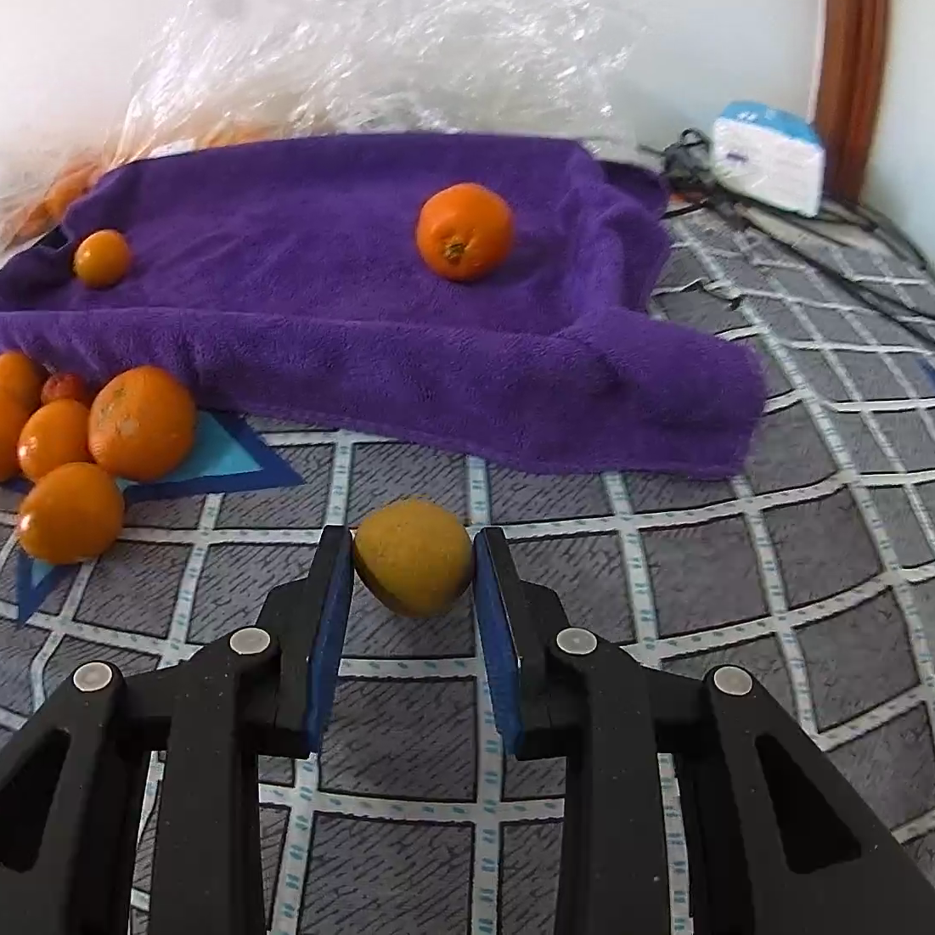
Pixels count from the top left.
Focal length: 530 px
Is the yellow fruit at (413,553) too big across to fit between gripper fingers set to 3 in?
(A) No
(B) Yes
A
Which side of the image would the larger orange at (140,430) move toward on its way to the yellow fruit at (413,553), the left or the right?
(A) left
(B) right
B
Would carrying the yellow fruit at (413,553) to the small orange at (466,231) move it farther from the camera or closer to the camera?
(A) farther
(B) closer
A
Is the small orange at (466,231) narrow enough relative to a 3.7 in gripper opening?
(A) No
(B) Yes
B
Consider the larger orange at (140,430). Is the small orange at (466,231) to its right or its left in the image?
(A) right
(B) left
A
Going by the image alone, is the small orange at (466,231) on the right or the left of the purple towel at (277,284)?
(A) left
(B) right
B
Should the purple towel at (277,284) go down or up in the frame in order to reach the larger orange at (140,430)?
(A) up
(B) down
B
